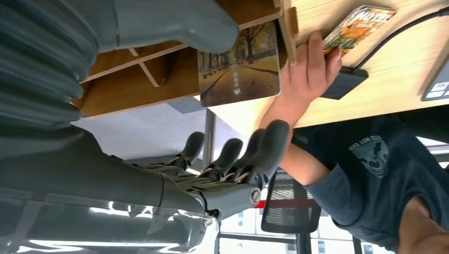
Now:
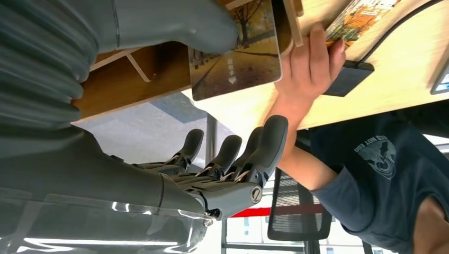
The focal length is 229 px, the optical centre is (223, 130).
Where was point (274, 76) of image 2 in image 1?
[273, 91]
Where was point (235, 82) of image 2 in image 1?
[239, 94]
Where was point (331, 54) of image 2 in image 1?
[327, 61]
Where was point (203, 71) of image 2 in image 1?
[210, 81]
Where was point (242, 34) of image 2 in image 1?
[248, 51]
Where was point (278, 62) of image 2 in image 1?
[278, 78]
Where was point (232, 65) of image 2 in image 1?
[237, 78]
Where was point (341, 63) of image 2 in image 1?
[337, 69]
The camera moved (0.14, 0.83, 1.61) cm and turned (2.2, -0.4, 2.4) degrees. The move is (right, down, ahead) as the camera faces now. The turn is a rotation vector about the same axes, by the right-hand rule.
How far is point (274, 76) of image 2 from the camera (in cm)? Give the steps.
In image 1: (273, 91)
Lens distortion: small
Corrected for the turn = (273, 91) rotated by (-2.2, 0.4, -2.4) degrees = (273, 98)
Shift in y = 98 - 76 = 22 px
Pixels from centre = 98 - 130 = -32 px
Depth = (focal length × move down - pixels from centre × move ahead) / shift = (229 × 0.83 - (-32) × 1.61) / 22 = (190.07 - (-51.52)) / 22 = 241.59 / 22 = 11.0 cm
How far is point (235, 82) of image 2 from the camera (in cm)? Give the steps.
In image 1: (239, 94)
Lens distortion: small
Corrected for the turn = (239, 94) rotated by (-2.2, 0.4, -2.4) degrees = (239, 102)
Shift in y = 102 - 82 = 20 px
Pixels from centre = 102 - 130 = -28 px
Depth = (focal length × move down - pixels from centre × move ahead) / shift = (229 × 0.83 - (-28) × 1.61) / 20 = (190.07 - (-45.08)) / 20 = 235.15 / 20 = 11.8 cm
